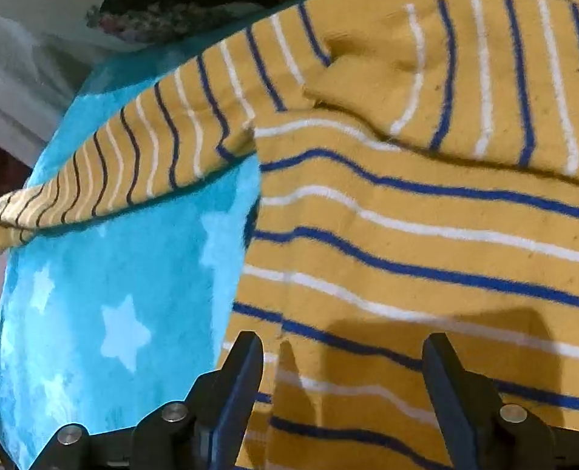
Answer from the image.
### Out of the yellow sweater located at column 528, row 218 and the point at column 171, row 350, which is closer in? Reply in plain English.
The yellow sweater located at column 528, row 218, I think.

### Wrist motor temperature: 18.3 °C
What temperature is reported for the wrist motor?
18.3 °C

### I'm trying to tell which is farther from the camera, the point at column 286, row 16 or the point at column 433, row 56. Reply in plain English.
The point at column 286, row 16 lies farther out.

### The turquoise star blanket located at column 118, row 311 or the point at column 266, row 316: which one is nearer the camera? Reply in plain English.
The point at column 266, row 316 is closer to the camera.

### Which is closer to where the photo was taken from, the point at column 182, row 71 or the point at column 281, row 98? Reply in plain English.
The point at column 281, row 98 is in front.

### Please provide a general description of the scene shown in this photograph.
A mustard-yellow garment with navy and white stripes is spread over a turquoise fabric decorated with pale stars. Two dark gripper fingers are visible at the bottom edge, and they cast shadows on the garment.

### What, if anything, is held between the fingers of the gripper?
Nothing appears to be held.

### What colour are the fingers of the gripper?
The fingers of the gripper are black.

